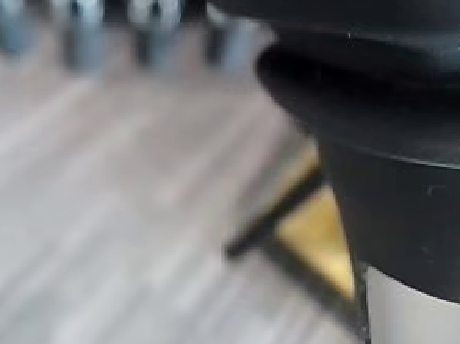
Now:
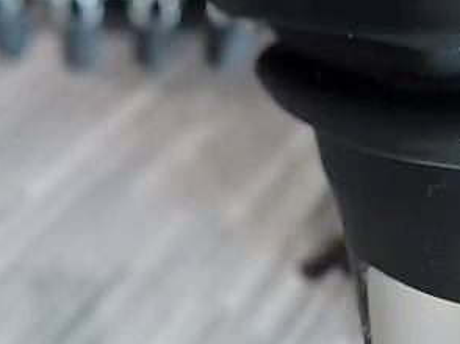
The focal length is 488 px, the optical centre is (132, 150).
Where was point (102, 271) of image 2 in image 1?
[31, 247]
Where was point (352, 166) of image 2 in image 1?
on the gripper
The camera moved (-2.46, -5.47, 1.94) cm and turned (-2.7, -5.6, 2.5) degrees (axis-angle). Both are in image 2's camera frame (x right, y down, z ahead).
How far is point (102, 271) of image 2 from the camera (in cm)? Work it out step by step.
Match in image 1: (31, 247)
Lens distortion: small
With the camera's turn undone = (31, 247) rotated by (2.7, 5.6, -2.5) degrees = (84, 225)
Shift in y = 225 − 271 = -46 px
Pixels from centre = 225 − 150 = 75 px
Depth = (focal length × move down − pixels from centre × move ahead) / shift = (488 × (-5.47) − 75 × 1.94) / (-46) = (-2669.36 − 145.5) / (-46) = -2814.86 / (-46) = 61.2 cm
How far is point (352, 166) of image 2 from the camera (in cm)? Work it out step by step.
Match in image 1: it moves with the camera, so can't triangulate
Depth ≈ 5.8 cm
